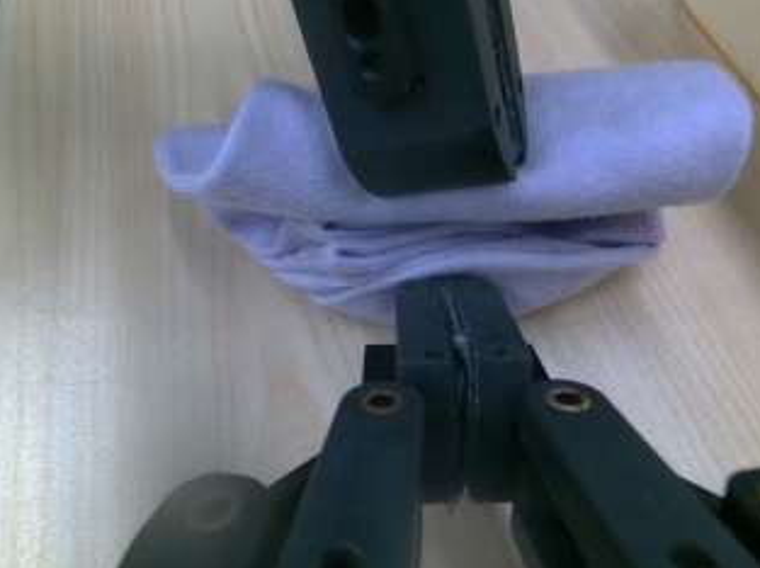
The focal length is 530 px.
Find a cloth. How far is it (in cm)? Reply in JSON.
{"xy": [639, 127], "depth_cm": 8.2}
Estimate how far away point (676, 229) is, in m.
0.123
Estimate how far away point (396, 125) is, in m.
0.065
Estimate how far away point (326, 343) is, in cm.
11.6
